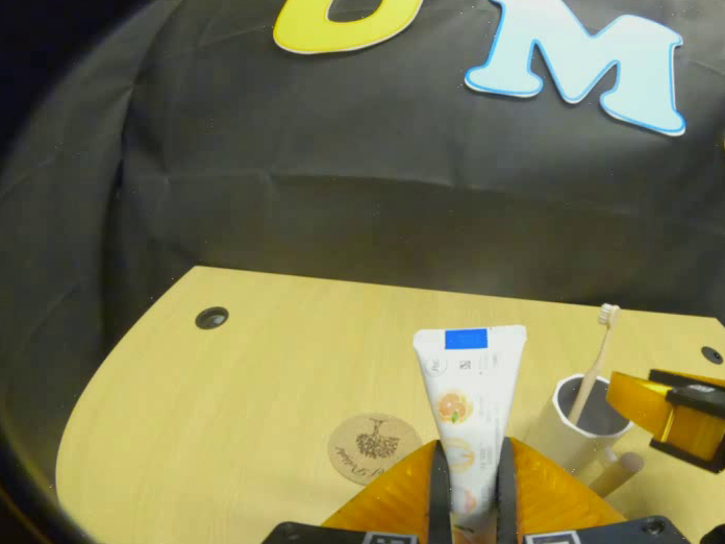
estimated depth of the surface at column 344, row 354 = 447 mm
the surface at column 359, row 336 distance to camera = 485 mm
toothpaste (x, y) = column 465, row 409
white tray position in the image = white tray not found
